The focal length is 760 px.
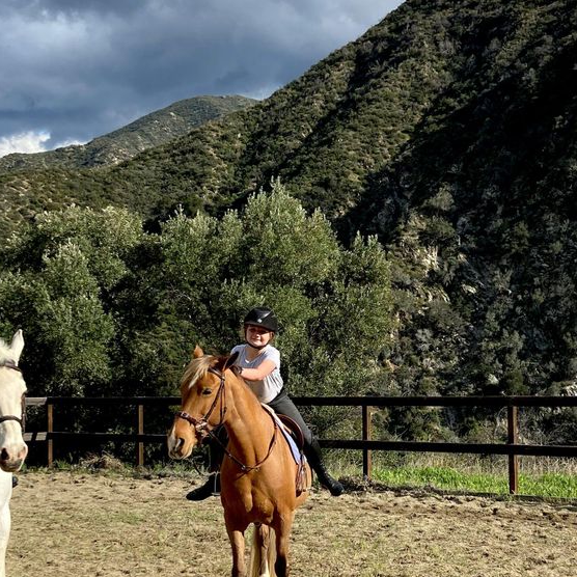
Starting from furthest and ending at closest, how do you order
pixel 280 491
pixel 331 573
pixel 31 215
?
pixel 31 215 → pixel 331 573 → pixel 280 491

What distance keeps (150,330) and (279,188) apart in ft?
24.5

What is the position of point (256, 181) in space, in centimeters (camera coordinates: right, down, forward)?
(-193, -670, 4671)

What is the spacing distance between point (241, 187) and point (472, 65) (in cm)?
1804

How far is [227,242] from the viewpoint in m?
26.3

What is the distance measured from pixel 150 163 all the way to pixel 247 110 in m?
10.3

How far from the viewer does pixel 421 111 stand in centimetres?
4793

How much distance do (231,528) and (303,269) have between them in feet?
68.2

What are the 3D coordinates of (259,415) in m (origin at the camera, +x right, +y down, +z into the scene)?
(-0.22, 1.00, 6.13)

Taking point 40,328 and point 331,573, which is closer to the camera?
point 331,573

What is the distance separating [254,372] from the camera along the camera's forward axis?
6.41 metres

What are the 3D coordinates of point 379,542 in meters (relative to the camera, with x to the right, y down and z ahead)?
(1.07, 2.93, 8.95)

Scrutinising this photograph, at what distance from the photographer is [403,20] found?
59.0m

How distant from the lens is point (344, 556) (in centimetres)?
833

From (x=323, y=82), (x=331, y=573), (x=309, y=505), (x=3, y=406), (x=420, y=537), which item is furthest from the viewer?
(x=323, y=82)

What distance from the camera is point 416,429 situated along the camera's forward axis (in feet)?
92.4

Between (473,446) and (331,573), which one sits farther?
(473,446)

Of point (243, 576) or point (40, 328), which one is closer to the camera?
point (243, 576)

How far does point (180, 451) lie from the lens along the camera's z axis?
530cm

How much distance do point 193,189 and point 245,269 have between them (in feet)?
75.6

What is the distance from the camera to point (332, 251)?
91.4 feet

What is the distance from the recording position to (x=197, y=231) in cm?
2686

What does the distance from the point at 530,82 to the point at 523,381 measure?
65.2 feet
